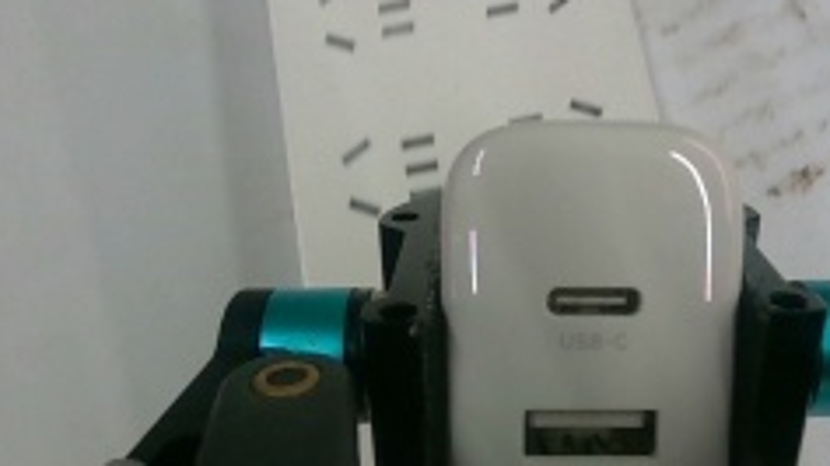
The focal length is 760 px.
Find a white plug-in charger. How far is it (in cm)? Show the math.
Pixel: (590, 204)
Edges: (450, 366), (730, 366)
Size in the image = 730 − 450 = 280 px
True size ≈ 3.4 cm
Depth = focal length × true size / size in the image = 760 × 3.4 / 280 = 9.2 cm
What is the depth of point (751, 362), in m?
0.09
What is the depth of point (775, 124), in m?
0.20
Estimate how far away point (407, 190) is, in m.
0.17
